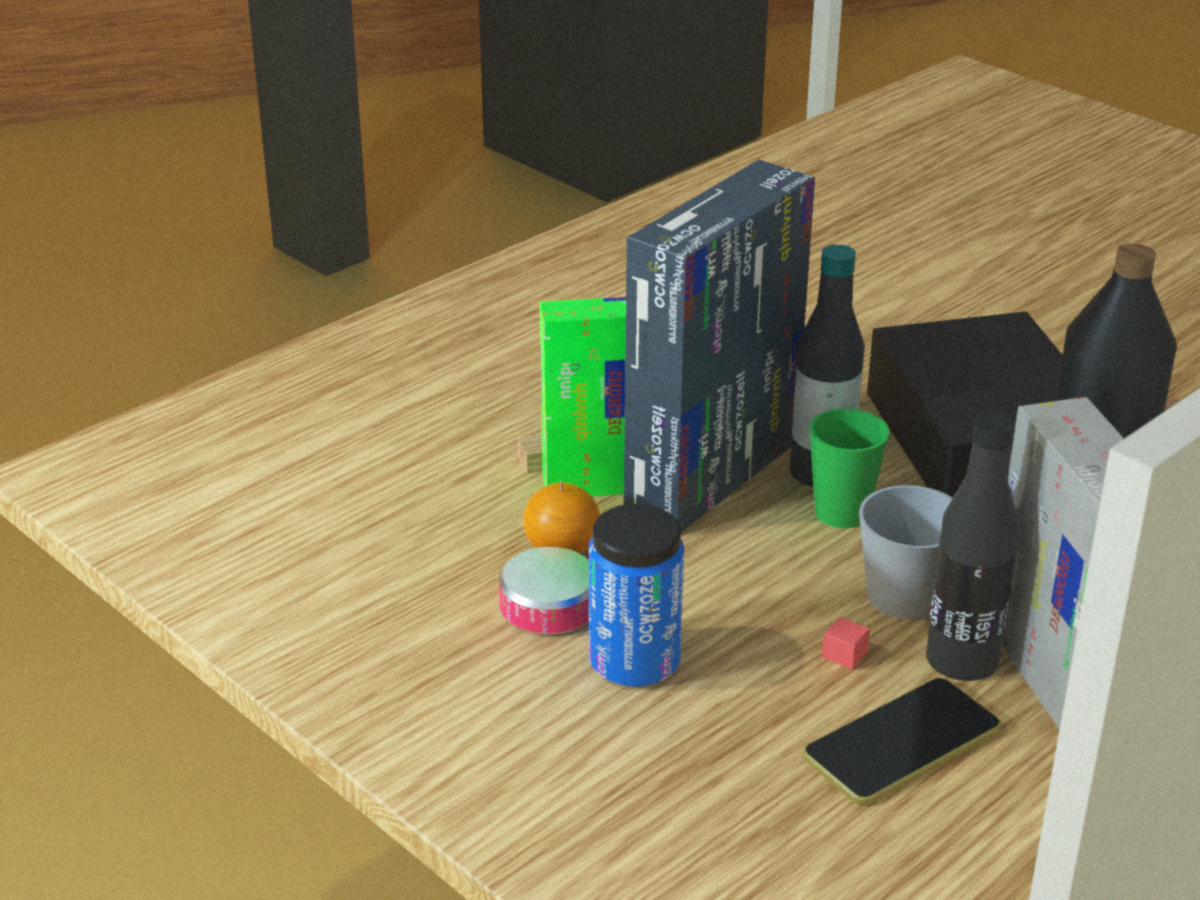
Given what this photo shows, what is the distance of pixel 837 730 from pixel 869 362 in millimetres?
580

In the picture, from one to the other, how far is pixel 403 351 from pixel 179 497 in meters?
0.323

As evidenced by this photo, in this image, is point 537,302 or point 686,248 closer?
point 686,248

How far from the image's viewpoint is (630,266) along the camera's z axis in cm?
160.1

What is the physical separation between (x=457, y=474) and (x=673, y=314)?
31.1cm

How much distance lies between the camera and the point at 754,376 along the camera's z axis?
172.5 centimetres

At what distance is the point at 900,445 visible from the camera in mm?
1836

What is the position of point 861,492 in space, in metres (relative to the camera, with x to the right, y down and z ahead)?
(0.233, 0.038, 1.699)

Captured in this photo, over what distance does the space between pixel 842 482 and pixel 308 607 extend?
479 millimetres

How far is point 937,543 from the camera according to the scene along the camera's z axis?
1636 mm

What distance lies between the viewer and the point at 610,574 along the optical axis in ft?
4.853

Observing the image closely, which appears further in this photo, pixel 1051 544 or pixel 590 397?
pixel 590 397

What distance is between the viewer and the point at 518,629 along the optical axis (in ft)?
5.256

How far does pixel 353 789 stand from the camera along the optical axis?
1456 mm

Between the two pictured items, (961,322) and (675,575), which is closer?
(675,575)

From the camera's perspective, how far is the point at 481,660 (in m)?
1.568

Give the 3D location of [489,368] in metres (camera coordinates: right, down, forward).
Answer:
(-0.113, -0.083, 1.956)
